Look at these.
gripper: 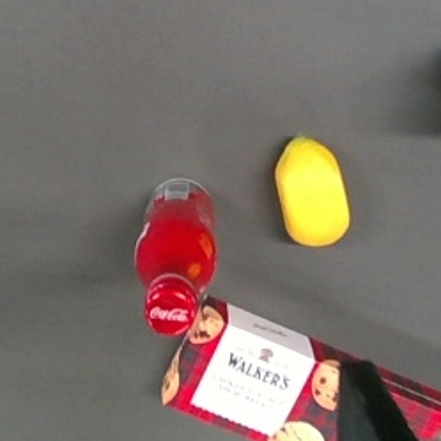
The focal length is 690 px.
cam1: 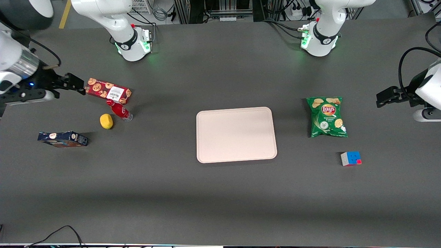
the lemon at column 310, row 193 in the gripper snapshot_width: 0.048 m
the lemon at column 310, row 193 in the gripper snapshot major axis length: 0.084 m
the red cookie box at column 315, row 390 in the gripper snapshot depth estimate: 0.507 m
